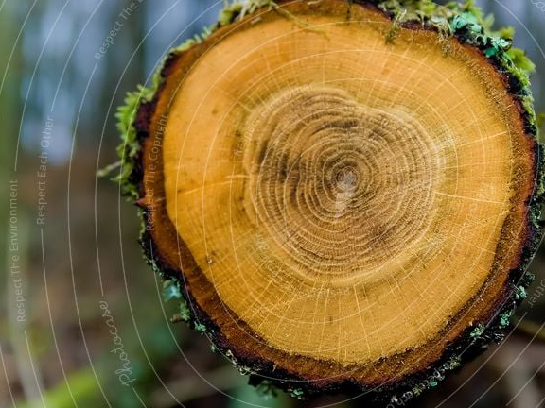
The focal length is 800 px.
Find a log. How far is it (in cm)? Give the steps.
Position in the image: (342, 181)
Opposite edges: (224, 11), (463, 359)
Size in pixels = sqrt((463 - 224)^2 + (359 - 11)^2) = 422 px
True size: about 17.0 cm
Distance from the camera = focal length * true size / size in pixels = 800 * 17.0 / 422 = 32.2 cm
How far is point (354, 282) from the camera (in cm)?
32.2
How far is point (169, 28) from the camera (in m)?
0.425
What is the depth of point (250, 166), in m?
0.320
